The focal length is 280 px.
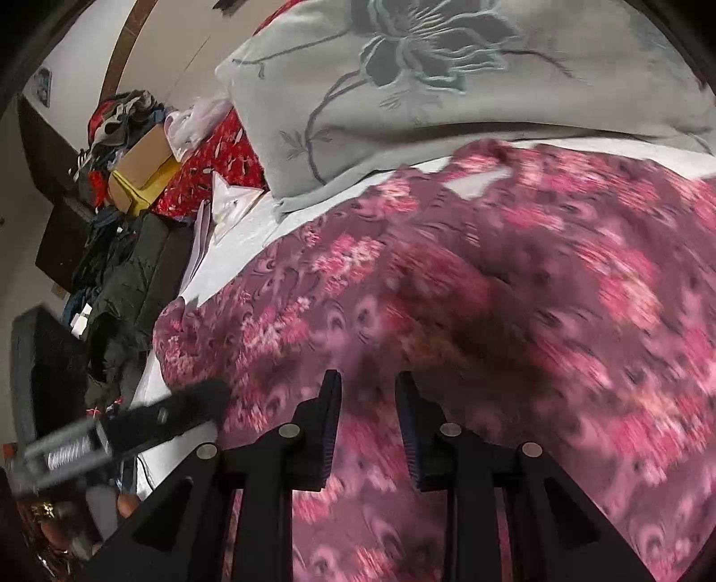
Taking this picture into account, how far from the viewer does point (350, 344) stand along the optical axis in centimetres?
16.7

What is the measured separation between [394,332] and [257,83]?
0.995ft

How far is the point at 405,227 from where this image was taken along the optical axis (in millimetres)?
184

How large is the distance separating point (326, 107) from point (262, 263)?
6.90 inches

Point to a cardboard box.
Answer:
(143, 165)

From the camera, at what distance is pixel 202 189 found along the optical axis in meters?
0.559

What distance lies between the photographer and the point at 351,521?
0.360 feet

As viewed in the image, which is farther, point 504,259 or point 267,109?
point 267,109

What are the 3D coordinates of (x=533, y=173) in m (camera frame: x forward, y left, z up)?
(0.148, -0.120, 0.090)

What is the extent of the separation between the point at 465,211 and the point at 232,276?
0.316 m

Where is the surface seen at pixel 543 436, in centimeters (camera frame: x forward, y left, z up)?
(8.9, -7.9, -5.8)

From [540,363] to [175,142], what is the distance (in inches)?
28.77

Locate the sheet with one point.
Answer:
(178, 308)

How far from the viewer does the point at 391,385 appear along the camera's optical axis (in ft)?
0.456

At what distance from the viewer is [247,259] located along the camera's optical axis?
0.354m

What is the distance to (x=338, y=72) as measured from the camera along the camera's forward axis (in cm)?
19.2

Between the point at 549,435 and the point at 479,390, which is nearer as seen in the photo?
the point at 549,435

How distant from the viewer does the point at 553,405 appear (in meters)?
0.093

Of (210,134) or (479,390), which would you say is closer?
(479,390)
